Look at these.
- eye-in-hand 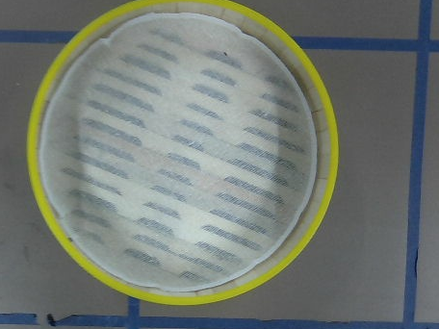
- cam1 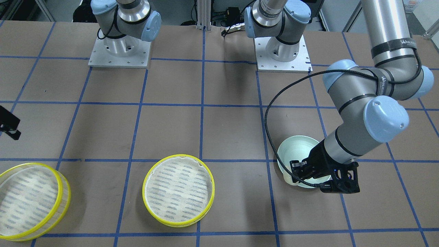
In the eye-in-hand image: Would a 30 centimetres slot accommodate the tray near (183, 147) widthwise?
yes
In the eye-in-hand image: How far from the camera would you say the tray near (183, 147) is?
~34.9 centimetres
